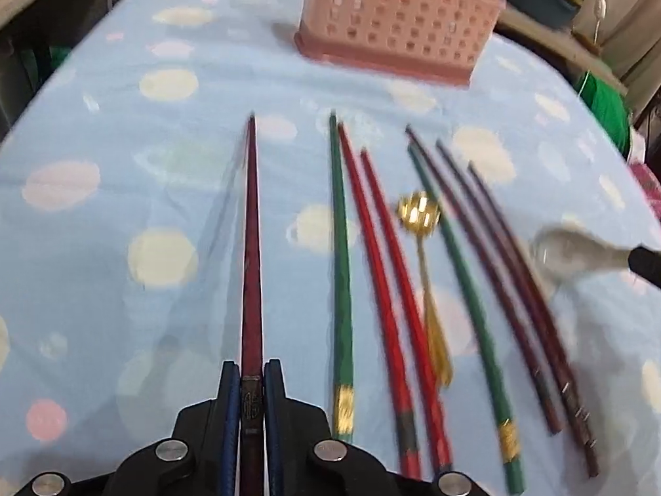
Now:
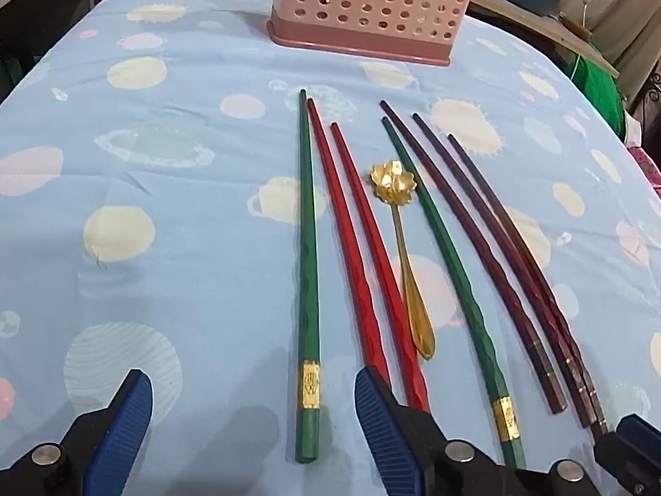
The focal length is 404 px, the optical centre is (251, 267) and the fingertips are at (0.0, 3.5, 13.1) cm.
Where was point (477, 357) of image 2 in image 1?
[487, 384]
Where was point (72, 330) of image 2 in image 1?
[120, 354]
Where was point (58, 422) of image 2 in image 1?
[114, 442]
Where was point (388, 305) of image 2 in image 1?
[412, 335]
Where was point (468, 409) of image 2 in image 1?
[478, 431]
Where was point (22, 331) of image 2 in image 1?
[70, 353]
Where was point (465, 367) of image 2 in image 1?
[476, 393]
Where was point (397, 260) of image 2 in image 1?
[420, 292]
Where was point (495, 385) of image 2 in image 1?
[501, 410]
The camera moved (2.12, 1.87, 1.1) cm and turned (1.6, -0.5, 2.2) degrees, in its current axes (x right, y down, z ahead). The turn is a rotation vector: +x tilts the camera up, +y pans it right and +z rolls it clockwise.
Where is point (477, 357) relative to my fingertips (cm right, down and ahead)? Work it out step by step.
In image 1: (487, 384)
Lens distortion: too large to triangulate
Depth ~ 16.5 cm
Right of the camera ~ 10.6 cm
Down from the camera ~ 4.2 cm
Offset = (right, down, depth) - fingertips = (10.6, 4.2, 16.5) - (0.0, 3.5, 13.1) = (10.6, 0.7, 3.4) cm
If I closed now, would that point be between the fingertips? no
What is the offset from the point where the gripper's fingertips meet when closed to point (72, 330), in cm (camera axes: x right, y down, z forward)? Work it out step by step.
In image 1: (120, 354)
Lens distortion: too large to triangulate
Depth ~ 15.8 cm
Right of the camera ~ -7.6 cm
Down from the camera ~ 2.7 cm
Offset = (right, down, depth) - fingertips = (-7.6, 2.7, 15.8) - (0.0, 3.5, 13.1) = (-7.6, -0.8, 2.7) cm
If I closed now, would that point be between the fingertips? no
